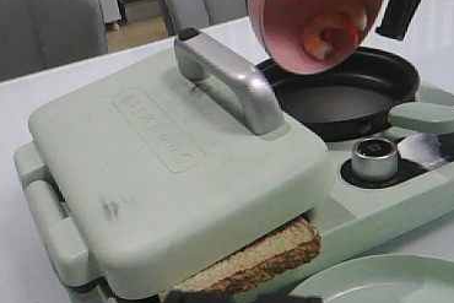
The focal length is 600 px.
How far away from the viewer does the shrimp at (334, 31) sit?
54.1 cm.
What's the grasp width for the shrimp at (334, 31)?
3.6 cm.
